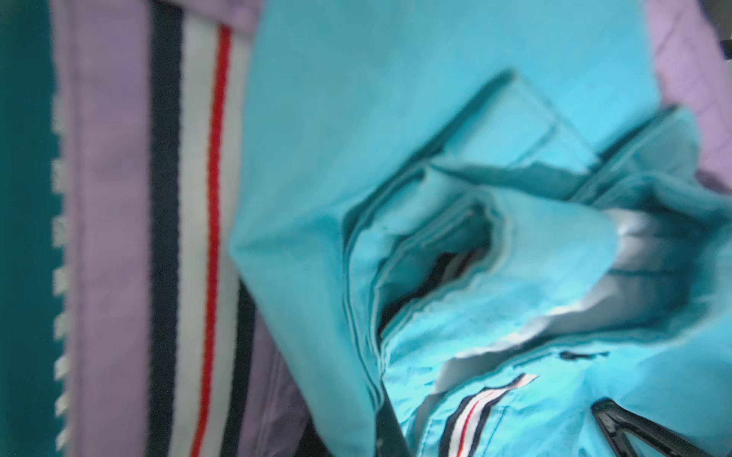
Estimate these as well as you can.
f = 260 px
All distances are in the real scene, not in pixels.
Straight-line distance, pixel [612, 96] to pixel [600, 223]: 0.032 meters.
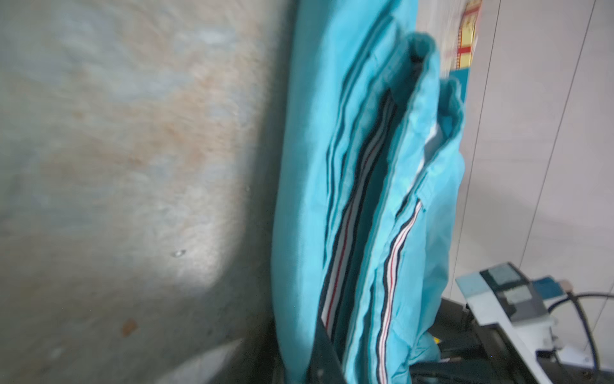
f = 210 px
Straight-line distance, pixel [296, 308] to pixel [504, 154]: 0.636 meters.
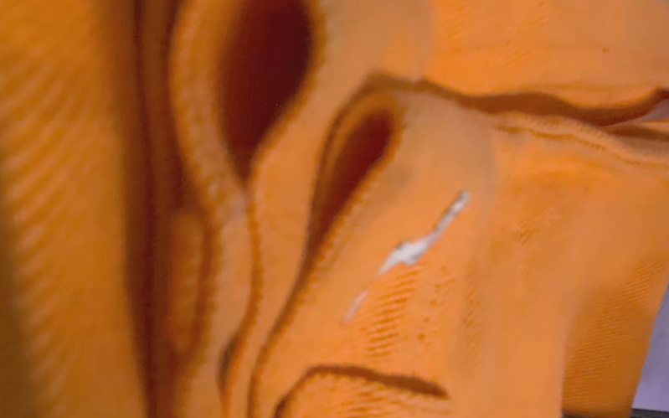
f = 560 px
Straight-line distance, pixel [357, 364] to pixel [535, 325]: 0.079 meters.
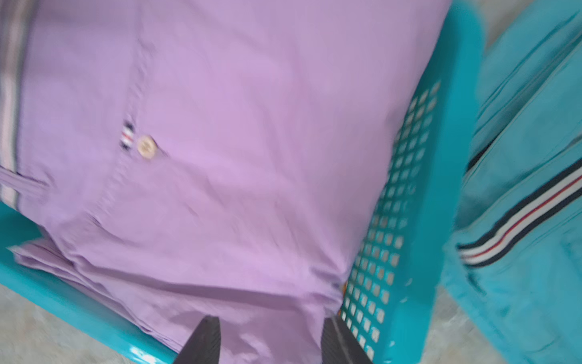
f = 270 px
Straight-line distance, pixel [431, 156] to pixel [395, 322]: 0.084 meters.
